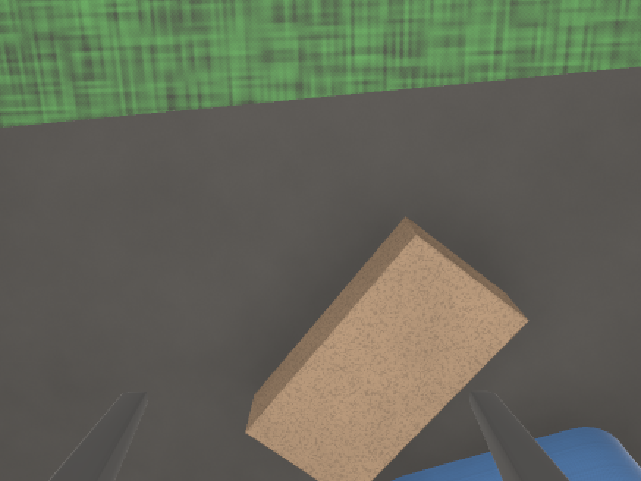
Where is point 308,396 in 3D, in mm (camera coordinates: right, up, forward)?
(-6, -72, 245)

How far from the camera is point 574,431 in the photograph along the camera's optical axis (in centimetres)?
28.4

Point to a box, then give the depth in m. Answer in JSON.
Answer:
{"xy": [382, 361], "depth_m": 0.239}

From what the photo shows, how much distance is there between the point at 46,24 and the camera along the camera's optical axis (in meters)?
0.233

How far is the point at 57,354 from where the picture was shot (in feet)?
0.912

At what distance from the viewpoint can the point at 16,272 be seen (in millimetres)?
265

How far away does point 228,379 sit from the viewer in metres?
0.281

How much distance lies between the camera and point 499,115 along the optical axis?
24.0 centimetres

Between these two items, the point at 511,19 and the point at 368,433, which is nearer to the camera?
the point at 511,19

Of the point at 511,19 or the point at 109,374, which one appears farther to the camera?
the point at 109,374

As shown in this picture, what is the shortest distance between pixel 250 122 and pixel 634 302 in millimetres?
206

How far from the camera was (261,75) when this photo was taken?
23.8cm

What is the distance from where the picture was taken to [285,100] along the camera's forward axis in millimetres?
241

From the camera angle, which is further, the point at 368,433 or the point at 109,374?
the point at 109,374

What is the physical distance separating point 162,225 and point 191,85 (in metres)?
0.068

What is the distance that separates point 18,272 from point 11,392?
0.071 metres

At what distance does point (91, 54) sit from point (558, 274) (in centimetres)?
24.2

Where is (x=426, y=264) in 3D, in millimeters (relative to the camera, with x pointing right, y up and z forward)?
(45, -10, 226)
